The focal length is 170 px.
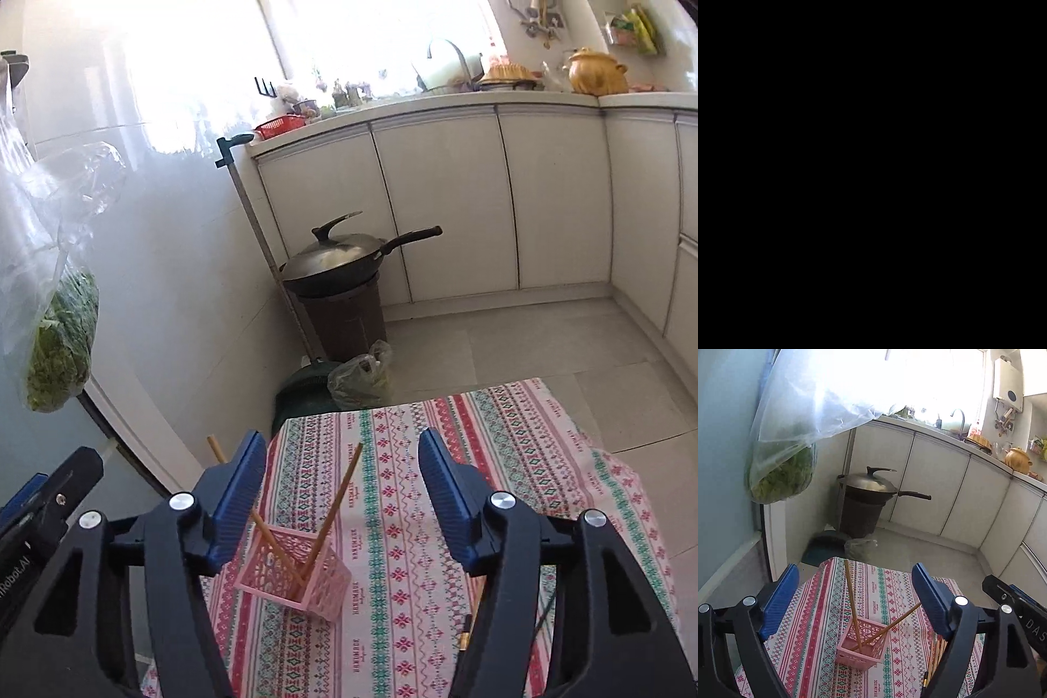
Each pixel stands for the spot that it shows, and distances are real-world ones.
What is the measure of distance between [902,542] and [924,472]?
0.504m

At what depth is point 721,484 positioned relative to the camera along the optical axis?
158 millimetres

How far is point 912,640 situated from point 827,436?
0.441 meters

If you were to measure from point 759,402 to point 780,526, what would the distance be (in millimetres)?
251

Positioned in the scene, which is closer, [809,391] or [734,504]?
[809,391]

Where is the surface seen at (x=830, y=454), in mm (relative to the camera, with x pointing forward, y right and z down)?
(806, -209, -349)

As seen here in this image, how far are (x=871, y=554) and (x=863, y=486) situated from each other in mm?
416

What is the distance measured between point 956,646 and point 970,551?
1.483m

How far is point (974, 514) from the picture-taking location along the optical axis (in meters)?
1.134

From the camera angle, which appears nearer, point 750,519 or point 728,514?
point 728,514

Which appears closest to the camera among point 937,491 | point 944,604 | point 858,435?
point 944,604

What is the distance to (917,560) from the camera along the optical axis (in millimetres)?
1091

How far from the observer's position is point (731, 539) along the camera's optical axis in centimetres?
20.2

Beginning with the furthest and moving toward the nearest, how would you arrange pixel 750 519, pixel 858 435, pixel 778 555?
pixel 858 435 → pixel 778 555 → pixel 750 519

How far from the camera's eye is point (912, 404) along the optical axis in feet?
4.419

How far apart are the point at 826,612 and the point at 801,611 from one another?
0.061 meters

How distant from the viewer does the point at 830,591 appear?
427 millimetres

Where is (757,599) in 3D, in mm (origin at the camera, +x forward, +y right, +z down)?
(66, -56, 38)

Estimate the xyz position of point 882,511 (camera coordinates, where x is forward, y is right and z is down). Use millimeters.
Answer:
(1234, 72, -84)

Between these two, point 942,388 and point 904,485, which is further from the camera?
point 942,388

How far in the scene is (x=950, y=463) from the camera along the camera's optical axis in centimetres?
100.6

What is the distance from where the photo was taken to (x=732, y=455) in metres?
0.160

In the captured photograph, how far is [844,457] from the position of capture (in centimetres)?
107.7
